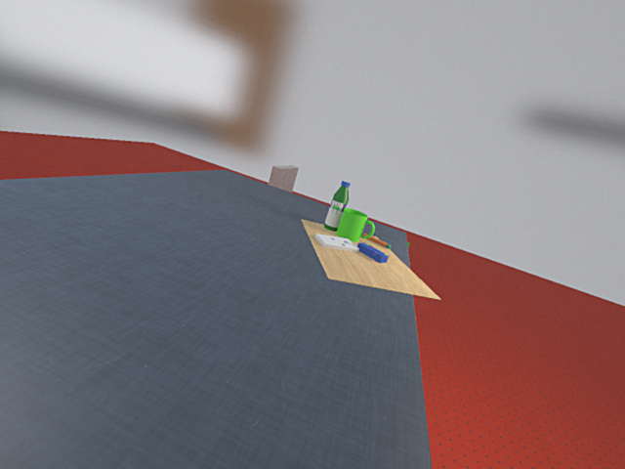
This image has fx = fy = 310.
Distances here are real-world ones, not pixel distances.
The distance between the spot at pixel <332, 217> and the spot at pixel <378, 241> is 182 mm.
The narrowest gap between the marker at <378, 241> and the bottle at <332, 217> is 73 mm.
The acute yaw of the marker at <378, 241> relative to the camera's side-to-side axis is 37 deg.
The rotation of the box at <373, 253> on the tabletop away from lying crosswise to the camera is 48 deg.
